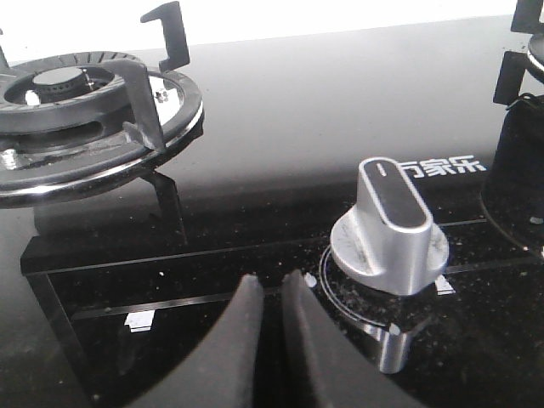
How wide is the silver knob from the gripper's point of view?
A) 80 millimetres
B) 19 millimetres
C) 9 millimetres
D) 39 millimetres
=> D) 39 millimetres
Tell me which of the silver knob and the empty burner is more distant from the lens.
A) the silver knob
B) the empty burner
=> B) the empty burner
